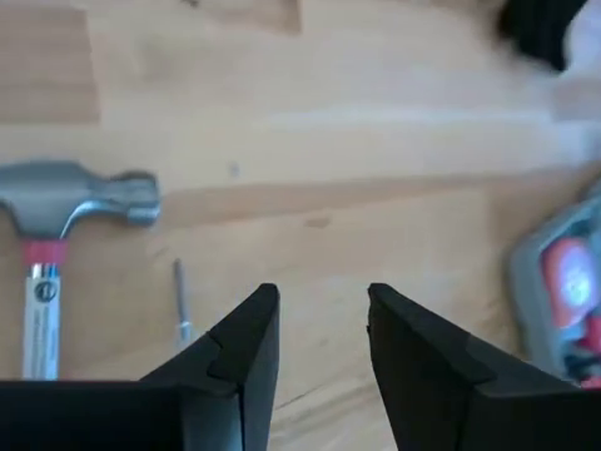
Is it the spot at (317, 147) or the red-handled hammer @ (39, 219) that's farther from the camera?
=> spot at (317, 147)
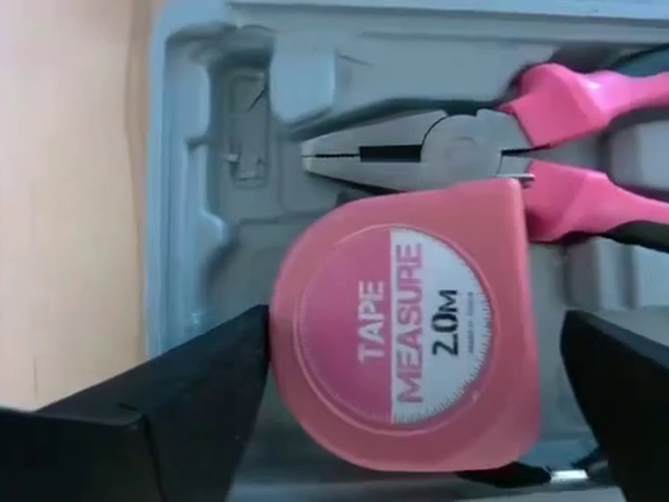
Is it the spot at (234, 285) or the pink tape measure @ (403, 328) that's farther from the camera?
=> spot at (234, 285)
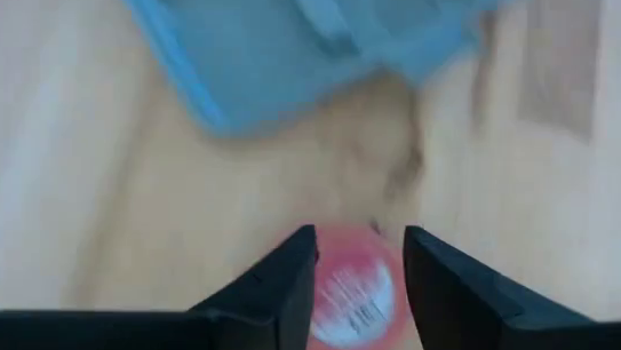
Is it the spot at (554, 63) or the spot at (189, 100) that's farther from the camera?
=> spot at (554, 63)
